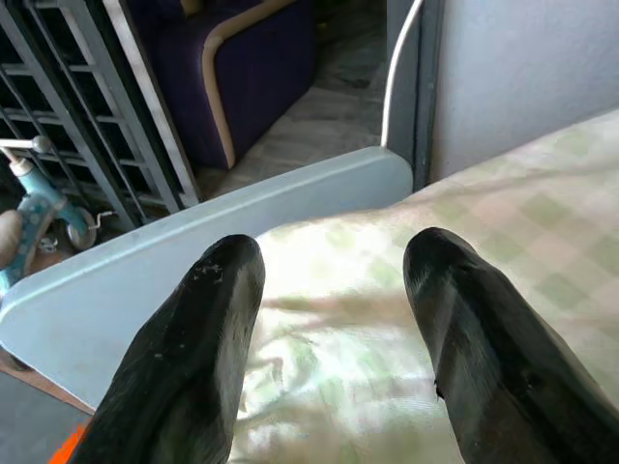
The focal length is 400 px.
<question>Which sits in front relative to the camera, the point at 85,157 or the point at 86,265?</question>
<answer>Pretty sure it's the point at 86,265.</answer>
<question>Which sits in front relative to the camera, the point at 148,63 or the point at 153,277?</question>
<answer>Pretty sure it's the point at 153,277.</answer>
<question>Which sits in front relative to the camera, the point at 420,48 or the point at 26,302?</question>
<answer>Pretty sure it's the point at 26,302.</answer>
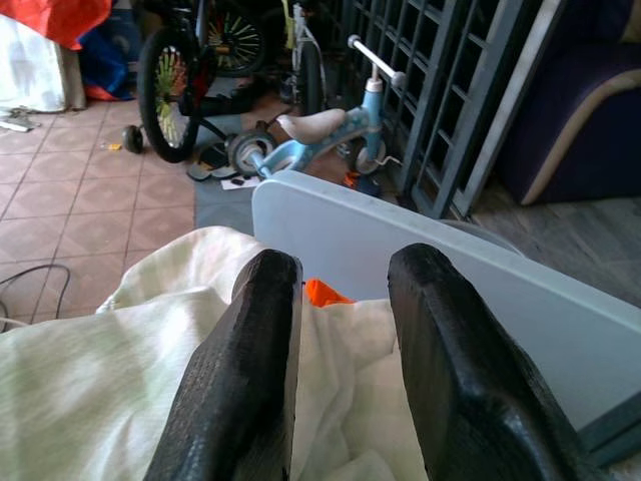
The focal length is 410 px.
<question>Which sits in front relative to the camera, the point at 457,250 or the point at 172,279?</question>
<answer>Pretty sure it's the point at 172,279.</answer>
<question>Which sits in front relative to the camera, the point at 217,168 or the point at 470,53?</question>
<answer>Pretty sure it's the point at 470,53.</answer>
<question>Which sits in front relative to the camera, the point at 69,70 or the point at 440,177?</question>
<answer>Pretty sure it's the point at 440,177.</answer>
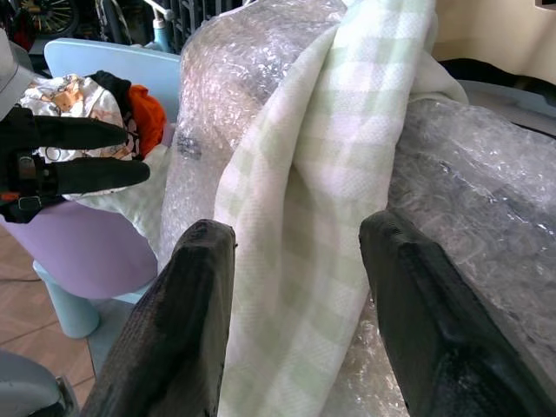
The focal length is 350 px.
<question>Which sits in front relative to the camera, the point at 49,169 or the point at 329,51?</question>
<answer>Pretty sure it's the point at 329,51.</answer>
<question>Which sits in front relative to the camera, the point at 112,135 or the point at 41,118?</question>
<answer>Pretty sure it's the point at 41,118.</answer>
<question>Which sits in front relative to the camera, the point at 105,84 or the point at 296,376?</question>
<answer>Pretty sure it's the point at 296,376.</answer>
